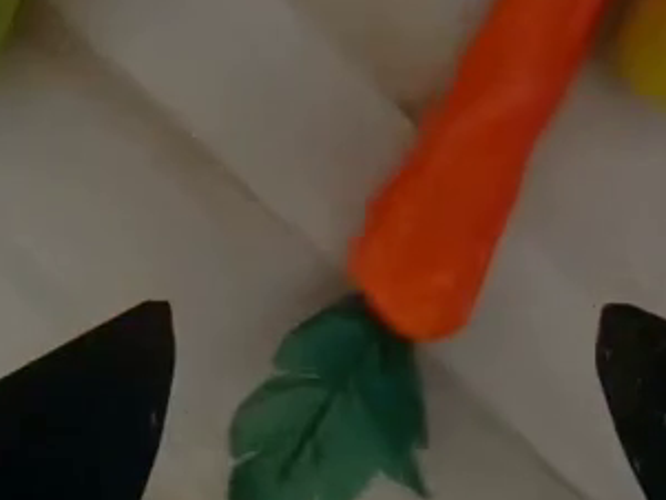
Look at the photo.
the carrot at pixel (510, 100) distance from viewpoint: 7 inches.
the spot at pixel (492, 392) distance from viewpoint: 9 inches.
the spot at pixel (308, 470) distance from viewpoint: 7 inches.
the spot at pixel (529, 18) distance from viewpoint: 7 inches.
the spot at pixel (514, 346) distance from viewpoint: 9 inches.
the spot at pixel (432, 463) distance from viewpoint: 9 inches.
